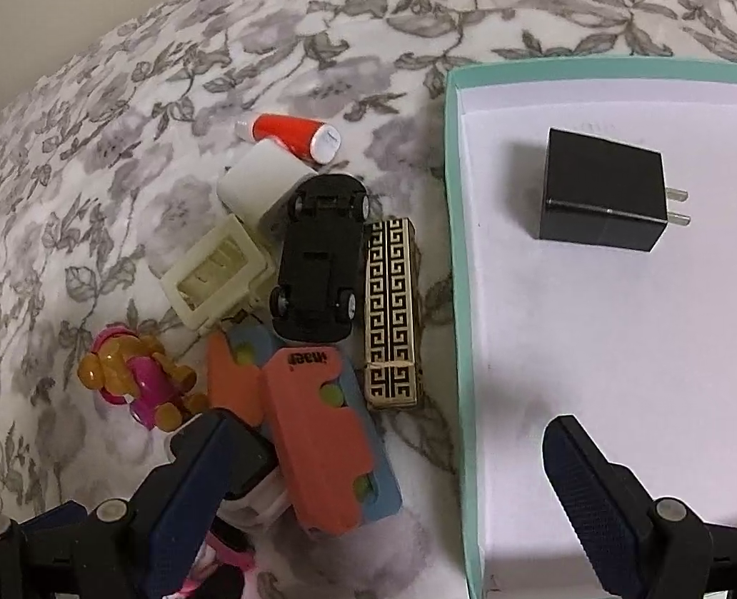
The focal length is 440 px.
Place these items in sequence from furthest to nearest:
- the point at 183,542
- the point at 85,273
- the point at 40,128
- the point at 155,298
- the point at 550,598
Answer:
the point at 40,128 > the point at 85,273 > the point at 155,298 > the point at 550,598 > the point at 183,542

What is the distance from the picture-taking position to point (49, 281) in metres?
0.28

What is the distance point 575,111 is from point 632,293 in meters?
0.10

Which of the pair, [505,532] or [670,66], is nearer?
[505,532]

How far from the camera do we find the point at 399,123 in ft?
0.74

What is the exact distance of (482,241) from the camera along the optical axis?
0.18 metres

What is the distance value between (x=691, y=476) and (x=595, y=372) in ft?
0.20

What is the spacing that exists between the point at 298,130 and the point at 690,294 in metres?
0.20

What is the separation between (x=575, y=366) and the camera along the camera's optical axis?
0.504 ft

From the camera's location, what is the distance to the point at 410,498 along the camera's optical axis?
6.19 inches

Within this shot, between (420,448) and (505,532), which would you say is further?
(420,448)

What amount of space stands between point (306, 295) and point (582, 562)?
0.15 metres

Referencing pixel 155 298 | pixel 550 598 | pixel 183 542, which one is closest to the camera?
pixel 183 542

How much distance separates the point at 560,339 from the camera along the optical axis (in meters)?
0.16

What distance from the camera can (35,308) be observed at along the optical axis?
27.7 centimetres

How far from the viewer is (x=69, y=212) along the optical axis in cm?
30.5

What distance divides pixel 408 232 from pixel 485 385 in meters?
0.07

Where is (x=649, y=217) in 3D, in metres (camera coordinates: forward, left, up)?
(0.139, -0.105, 0.031)

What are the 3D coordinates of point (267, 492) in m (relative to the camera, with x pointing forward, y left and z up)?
(0.143, 0.036, -0.068)

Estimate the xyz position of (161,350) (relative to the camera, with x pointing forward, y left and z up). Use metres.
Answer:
(0.211, 0.109, -0.026)

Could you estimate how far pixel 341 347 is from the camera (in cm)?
18.4

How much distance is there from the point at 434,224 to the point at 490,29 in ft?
0.47

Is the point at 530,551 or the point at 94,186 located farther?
the point at 94,186
